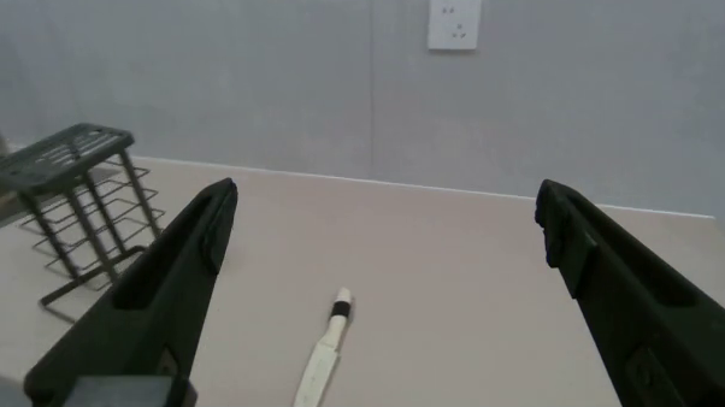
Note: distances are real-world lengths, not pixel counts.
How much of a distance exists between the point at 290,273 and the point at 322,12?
0.49 m

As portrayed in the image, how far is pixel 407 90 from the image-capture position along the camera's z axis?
744mm

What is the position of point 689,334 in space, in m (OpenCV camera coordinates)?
(0.058, 0.023, 0.069)

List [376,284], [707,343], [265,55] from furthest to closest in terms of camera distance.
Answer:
[265,55] → [376,284] → [707,343]

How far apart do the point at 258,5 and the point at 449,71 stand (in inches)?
15.12

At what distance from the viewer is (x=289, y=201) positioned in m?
0.67

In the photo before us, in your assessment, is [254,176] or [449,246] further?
[254,176]

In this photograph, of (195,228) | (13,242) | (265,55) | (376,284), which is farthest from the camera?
(265,55)

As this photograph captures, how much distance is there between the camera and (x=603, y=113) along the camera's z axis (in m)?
0.67

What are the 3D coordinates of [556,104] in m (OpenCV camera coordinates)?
(0.338, -0.173, 0.678)

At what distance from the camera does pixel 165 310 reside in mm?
77

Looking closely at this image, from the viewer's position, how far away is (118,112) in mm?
984

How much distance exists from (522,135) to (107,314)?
75.0cm

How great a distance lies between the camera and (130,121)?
98.3 centimetres

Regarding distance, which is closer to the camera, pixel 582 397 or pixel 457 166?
pixel 582 397

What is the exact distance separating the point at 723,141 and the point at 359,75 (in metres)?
0.63

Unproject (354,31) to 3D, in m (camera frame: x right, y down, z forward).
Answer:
(-0.015, -0.316, 0.717)

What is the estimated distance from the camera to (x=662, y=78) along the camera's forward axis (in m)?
0.62

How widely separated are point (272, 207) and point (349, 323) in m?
0.28

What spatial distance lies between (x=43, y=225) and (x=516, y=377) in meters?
0.59

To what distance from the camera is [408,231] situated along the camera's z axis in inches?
22.83

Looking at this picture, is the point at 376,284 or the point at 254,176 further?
the point at 254,176

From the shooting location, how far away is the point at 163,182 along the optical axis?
2.465 feet
